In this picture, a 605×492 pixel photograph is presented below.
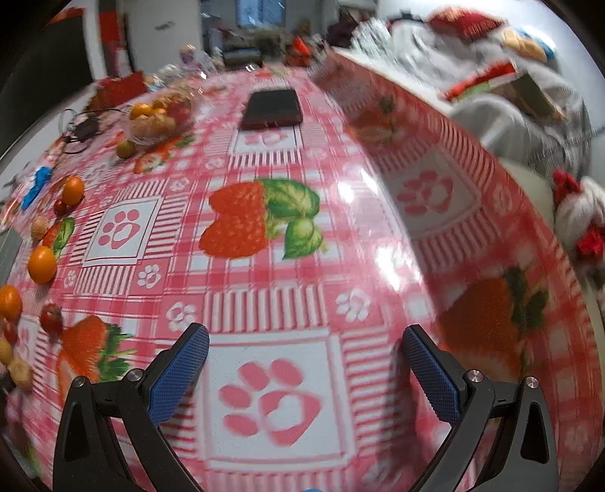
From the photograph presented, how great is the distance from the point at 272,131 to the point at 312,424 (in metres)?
0.268

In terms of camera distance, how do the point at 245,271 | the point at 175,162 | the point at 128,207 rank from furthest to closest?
the point at 175,162 → the point at 128,207 → the point at 245,271

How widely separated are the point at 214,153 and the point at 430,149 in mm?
203

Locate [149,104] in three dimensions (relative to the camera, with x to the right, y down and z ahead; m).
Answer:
(-0.228, -0.226, 0.227)

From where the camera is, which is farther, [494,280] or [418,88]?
[418,88]

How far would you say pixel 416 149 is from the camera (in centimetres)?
17.3

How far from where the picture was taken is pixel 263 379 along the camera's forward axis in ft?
0.331

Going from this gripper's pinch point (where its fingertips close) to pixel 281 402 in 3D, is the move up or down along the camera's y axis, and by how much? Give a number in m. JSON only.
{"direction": "down", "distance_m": 0.031}

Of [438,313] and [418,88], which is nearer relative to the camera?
[438,313]

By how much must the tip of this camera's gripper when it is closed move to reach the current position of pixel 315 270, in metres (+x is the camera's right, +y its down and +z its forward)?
(0.005, -0.030, 0.007)

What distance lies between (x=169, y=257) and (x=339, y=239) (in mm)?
115

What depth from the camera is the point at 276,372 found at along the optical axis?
0.103 meters

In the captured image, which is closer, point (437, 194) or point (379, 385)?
point (379, 385)

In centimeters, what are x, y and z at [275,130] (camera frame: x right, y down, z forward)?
(-3.4, -14.7, 23.8)

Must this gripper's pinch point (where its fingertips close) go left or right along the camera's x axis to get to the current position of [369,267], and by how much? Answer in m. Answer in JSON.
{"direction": "right", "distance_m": 0.038}

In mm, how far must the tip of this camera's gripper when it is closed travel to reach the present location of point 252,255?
52

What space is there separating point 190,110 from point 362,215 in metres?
0.251

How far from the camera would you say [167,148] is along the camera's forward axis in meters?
0.222

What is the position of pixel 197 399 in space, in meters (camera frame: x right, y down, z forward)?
(-0.054, 0.070, 0.092)

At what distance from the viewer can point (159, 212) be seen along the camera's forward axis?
0.162m

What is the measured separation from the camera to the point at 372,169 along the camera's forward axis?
0.636 feet

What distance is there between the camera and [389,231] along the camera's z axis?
153 millimetres

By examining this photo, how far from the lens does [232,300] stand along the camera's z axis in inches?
4.88

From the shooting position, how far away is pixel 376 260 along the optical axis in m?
0.139

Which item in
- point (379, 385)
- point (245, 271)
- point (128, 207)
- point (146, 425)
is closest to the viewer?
point (146, 425)

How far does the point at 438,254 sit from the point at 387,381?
0.086 m

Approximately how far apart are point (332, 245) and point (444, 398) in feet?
0.354
